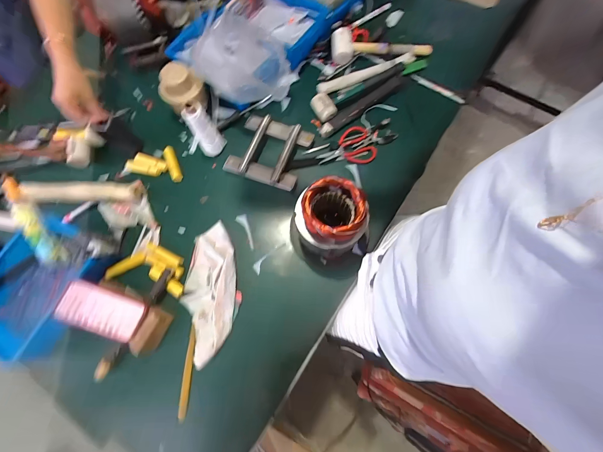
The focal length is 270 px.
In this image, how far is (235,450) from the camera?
1.872 ft

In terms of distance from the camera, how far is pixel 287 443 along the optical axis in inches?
34.03

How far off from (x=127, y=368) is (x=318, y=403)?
0.78m

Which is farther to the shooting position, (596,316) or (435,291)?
(435,291)

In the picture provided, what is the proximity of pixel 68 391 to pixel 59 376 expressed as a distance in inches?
1.48

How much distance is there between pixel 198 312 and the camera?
0.63 metres

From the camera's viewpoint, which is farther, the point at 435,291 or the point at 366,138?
the point at 366,138

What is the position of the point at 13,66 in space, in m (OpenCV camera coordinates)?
(-1.181, -0.656, 1.121)

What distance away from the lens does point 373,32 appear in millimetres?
868

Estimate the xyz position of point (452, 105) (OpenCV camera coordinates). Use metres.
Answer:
(0.442, -0.352, 0.800)

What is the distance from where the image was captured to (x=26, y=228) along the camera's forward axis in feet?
1.99

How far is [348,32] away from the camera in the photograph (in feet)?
2.71

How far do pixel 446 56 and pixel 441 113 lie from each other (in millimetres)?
414

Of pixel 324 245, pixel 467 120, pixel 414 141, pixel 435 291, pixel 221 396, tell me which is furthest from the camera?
pixel 467 120

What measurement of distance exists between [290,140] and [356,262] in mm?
363

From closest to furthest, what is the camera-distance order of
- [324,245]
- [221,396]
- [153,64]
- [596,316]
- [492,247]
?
[596,316]
[492,247]
[324,245]
[221,396]
[153,64]

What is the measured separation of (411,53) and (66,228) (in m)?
1.04

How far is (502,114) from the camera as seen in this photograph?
5.229 ft

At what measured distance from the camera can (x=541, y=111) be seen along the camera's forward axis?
162.2cm

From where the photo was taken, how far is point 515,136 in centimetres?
162.7

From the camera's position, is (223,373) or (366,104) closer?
(223,373)

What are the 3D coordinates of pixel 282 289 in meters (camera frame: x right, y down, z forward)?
(-0.053, 0.181, 0.775)

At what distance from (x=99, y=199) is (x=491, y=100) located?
1932mm
